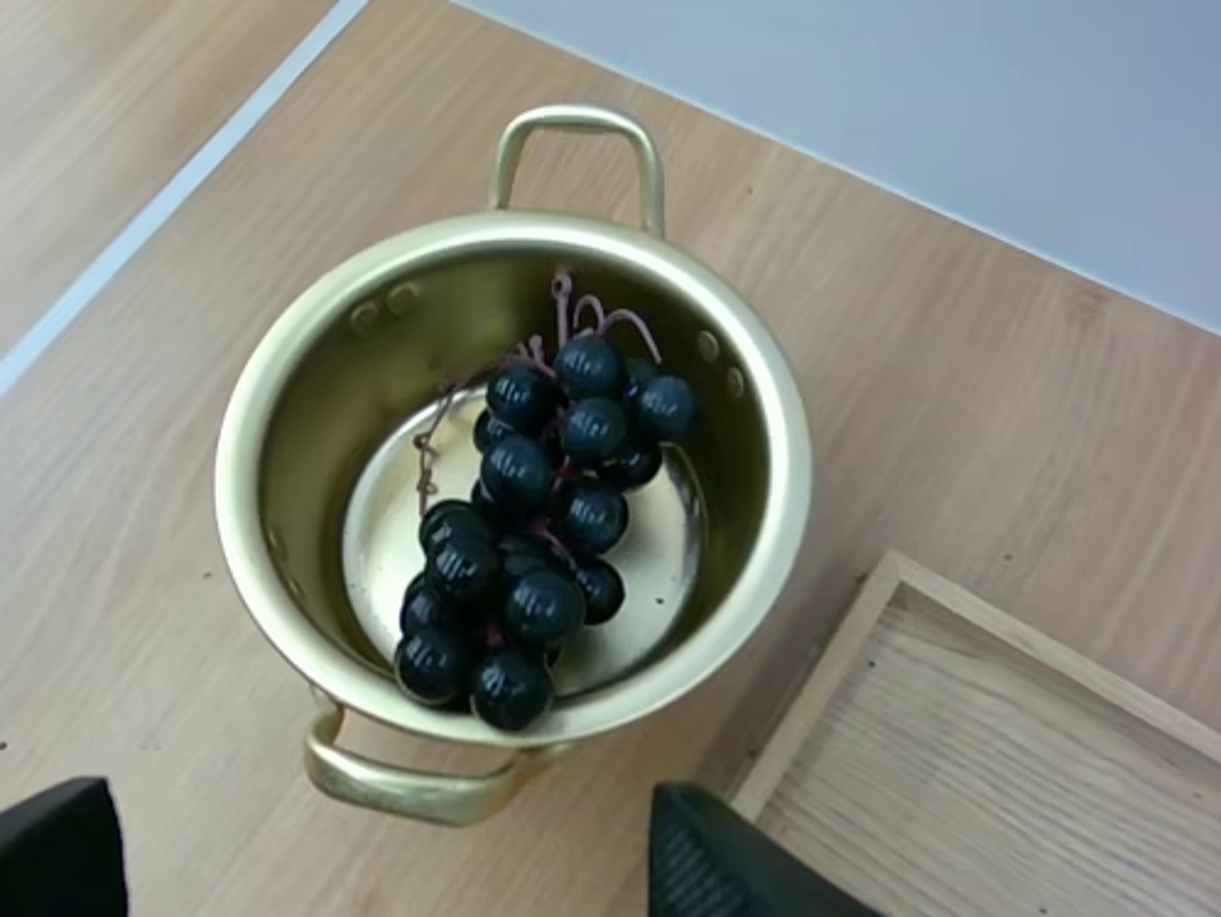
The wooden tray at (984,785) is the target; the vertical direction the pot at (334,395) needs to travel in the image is down.
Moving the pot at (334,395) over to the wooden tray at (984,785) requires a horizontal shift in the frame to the right.
